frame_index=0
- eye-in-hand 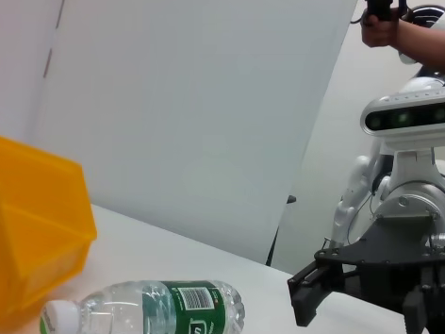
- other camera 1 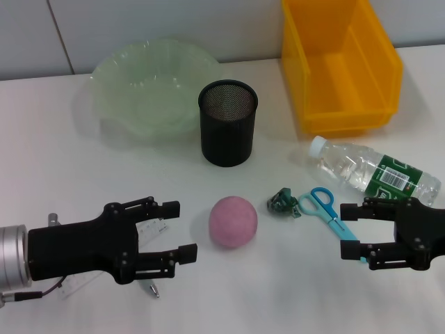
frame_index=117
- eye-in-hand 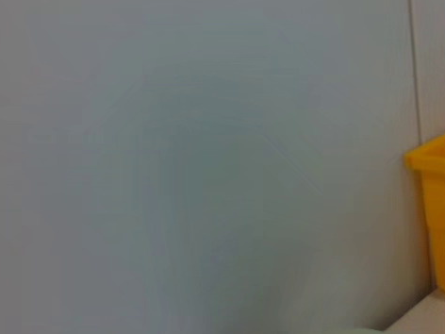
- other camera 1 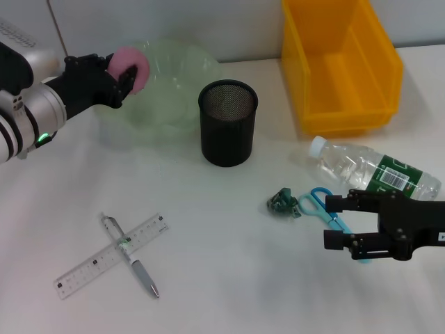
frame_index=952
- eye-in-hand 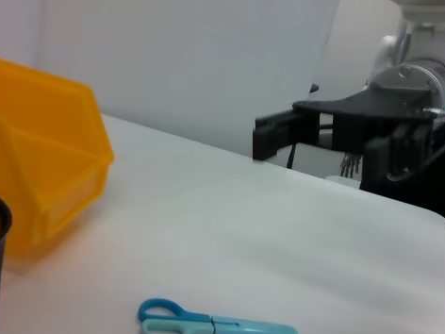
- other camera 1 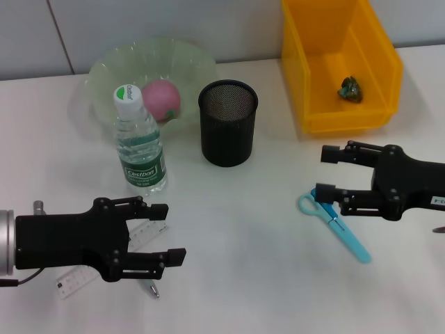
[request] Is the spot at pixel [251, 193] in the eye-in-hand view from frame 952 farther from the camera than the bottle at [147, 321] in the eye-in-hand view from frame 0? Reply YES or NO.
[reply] YES.
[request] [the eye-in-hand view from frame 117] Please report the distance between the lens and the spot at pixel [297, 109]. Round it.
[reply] About 36 cm.
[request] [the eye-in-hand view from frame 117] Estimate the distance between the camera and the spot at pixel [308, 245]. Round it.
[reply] About 38 cm.
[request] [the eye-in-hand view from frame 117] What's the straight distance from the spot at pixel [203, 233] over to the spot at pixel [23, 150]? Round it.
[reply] About 11 cm.
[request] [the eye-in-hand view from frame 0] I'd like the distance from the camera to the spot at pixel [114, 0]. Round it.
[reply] About 84 cm.
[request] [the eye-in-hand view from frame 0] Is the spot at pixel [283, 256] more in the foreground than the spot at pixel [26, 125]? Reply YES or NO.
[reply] NO.
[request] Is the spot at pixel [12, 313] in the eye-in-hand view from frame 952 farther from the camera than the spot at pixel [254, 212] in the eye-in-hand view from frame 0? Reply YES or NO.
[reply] NO.
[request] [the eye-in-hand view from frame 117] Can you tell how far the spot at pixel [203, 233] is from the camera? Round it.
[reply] About 32 cm.
